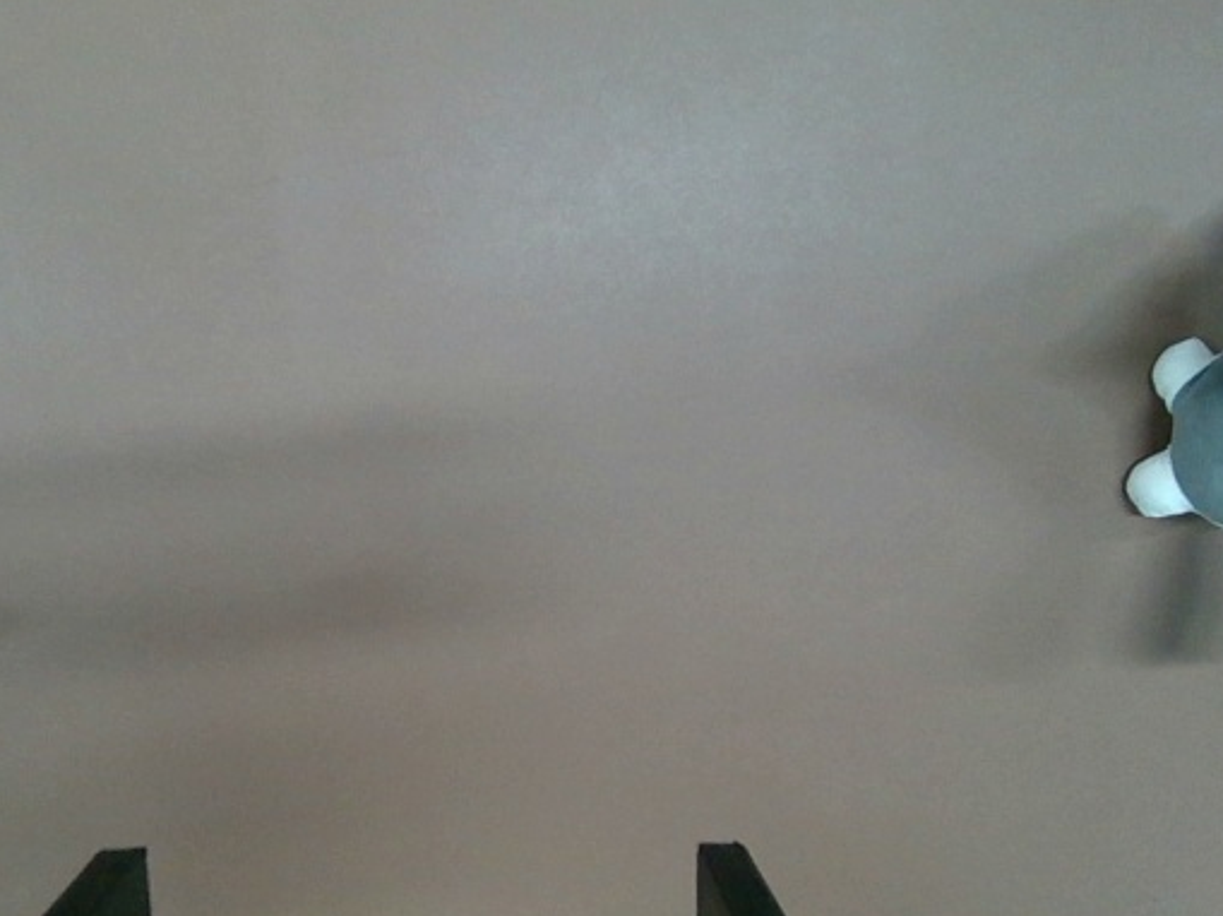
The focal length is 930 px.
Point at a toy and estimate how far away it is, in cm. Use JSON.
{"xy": [1197, 474], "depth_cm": 54.1}
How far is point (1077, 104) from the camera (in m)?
0.546
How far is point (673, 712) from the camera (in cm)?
63.7
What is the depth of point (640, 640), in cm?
62.5
